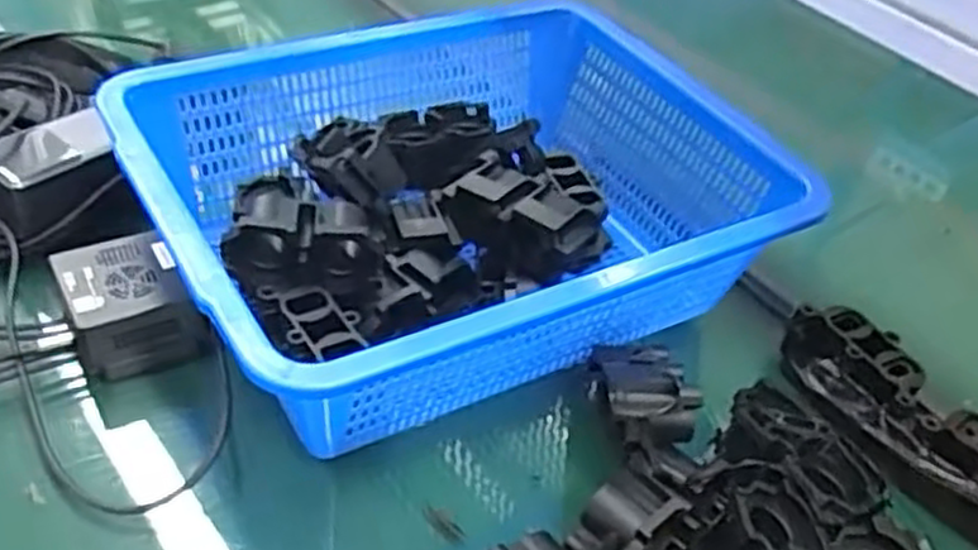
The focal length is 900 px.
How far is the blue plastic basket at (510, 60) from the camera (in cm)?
60.6
